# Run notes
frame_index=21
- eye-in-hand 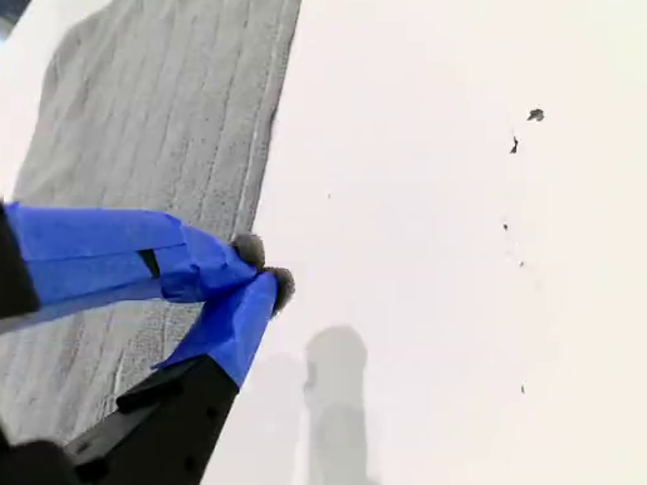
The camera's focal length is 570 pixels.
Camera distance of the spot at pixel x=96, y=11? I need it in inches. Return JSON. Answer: {"answer_in": 16.4}
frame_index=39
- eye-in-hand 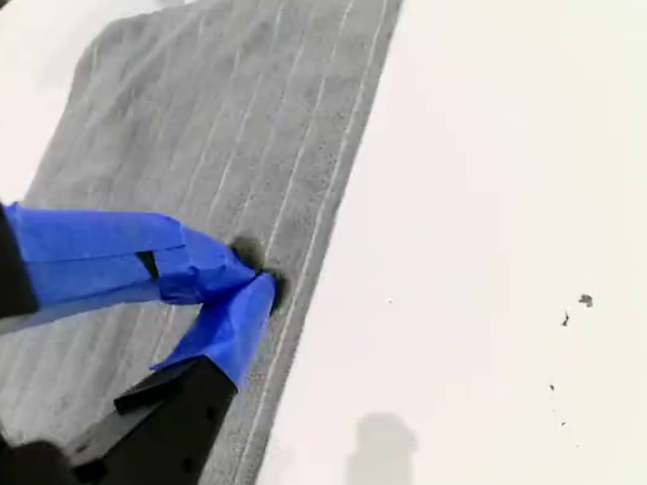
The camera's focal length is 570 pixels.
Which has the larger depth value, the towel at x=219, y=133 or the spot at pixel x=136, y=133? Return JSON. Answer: {"answer": "spot at pixel x=136, y=133"}
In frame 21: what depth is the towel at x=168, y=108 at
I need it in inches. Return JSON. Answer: {"answer_in": 11.0}
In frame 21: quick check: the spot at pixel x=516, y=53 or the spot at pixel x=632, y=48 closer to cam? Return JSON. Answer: {"answer": "spot at pixel x=632, y=48"}
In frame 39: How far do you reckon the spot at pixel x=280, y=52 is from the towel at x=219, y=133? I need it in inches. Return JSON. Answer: {"answer_in": 2.2}
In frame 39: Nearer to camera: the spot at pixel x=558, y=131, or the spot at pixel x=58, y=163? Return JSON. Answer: {"answer": "spot at pixel x=558, y=131"}
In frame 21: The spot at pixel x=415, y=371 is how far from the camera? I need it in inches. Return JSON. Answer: {"answer_in": 5.6}
